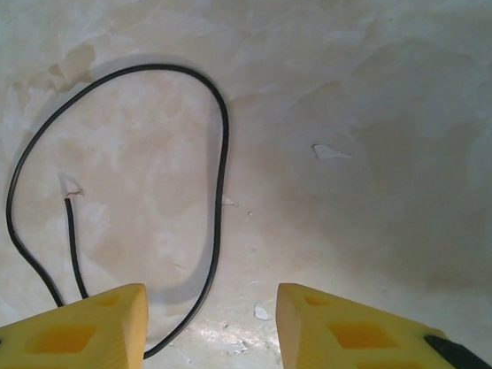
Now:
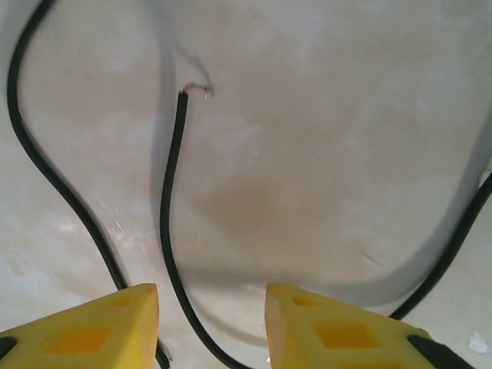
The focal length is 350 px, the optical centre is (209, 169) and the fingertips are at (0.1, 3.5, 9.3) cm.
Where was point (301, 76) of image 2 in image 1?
[116, 171]
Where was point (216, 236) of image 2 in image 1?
[102, 272]
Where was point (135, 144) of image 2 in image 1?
[59, 231]
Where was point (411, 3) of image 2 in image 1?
[152, 116]
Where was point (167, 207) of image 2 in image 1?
[76, 262]
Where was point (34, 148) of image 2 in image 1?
[21, 247]
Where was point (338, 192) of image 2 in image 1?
[150, 229]
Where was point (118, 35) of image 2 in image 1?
[43, 179]
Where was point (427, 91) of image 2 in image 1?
[173, 157]
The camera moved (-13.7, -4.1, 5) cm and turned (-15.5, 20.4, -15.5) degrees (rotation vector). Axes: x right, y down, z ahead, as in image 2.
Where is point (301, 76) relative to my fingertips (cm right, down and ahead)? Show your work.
In image 1: (116, 171)
Lens distortion: small
Without the rotation = (116, 171) rotated by (15.5, -20.4, 15.5) degrees = (-29, 14)
Parallax in x = -29 - 301 = -330 px
Pixels from centre = -29 - 209 = -238 px
Depth = (focal length * move right - pixels from centre * move ahead) / parallax = (350 * (-13.7) - (-238) * 5) / (-330) = (-4795 - (-1190)) / (-330) = -3605 / (-330) = 10.9 cm
Right of the camera = (x - centre x) * depth / focal length = (301 - 209) * 10.9 / 350 = 2.9 cm
Down from the camera = (y - centre y) * depth / focal length = (76 - 169) * 10.9 / 350 = -2.9 cm
From the fingertips = (right, down, depth) - fingertips = (2.9, -2.9, 10.9) - (0.1, 3.5, 9.3) = (2.8, -6.4, 1.6) cm
Between the fingers? no
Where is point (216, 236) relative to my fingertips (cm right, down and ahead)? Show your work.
In image 1: (102, 272)
Lens distortion: small
Without the rotation = (102, 272) rotated by (15.5, -20.4, 15.5) degrees = (-67, 129)
Parallax in x = -67 - 216 = -283 px
Pixels from centre = -67 - 209 = -276 px
Depth = (focal length * move right - pixels from centre * move ahead) / parallax = (350 * (-13.7) - (-276) * 5) / (-283) = (-4795 - (-1380)) / (-283) = -3415 / (-283) = 12.1 cm
Right of the camera = (x - centre x) * depth / focal length = (216 - 209) * 12.1 / 350 = 0.2 cm
Down from the camera = (y - centre y) * depth / focal length = (236 - 169) * 12.1 / 350 = 2.3 cm
From the fingertips = (right, down, depth) - fingertips = (0.2, 2.3, 12.1) - (0.1, 3.5, 9.3) = (0.1, -1.2, 2.8) cm
Between the fingers? no
